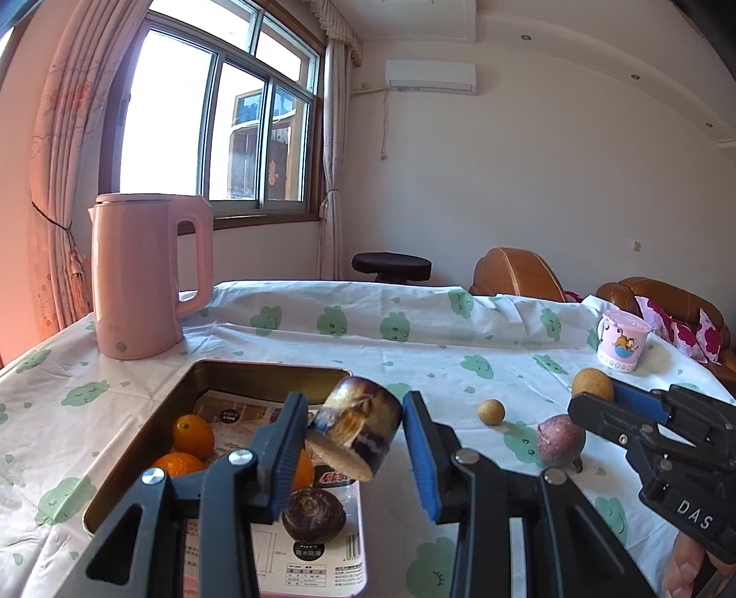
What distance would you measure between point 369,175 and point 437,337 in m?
2.37

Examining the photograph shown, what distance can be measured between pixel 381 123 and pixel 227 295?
250.5 cm

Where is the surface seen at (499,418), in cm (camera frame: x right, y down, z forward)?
(12.9, 11.2, 25.5)

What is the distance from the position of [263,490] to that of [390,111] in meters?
2.85

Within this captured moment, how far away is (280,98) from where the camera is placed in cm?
174.3

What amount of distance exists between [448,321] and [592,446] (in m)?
0.28

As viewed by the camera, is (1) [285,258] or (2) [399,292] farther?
(1) [285,258]

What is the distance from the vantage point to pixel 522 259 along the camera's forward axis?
142.6 cm

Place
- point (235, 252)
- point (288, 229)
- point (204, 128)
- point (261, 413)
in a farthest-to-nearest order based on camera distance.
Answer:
point (288, 229)
point (235, 252)
point (204, 128)
point (261, 413)

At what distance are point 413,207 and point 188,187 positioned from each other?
181.1 cm

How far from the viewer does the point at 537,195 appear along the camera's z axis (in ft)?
7.13

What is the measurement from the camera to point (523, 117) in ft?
6.62

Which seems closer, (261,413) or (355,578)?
(355,578)

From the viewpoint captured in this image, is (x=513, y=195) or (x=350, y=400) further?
(x=513, y=195)

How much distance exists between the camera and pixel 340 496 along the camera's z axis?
0.17 meters

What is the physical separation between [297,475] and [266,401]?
0.384ft

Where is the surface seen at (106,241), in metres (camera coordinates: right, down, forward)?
(-0.320, -0.081, 0.263)

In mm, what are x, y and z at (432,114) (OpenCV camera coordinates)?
(573, -1619, 2234)

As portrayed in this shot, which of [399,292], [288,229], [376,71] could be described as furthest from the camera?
[376,71]

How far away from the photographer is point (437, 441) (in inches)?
3.29

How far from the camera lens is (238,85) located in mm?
1331

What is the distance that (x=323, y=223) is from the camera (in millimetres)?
2383

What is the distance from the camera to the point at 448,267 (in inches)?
100.11
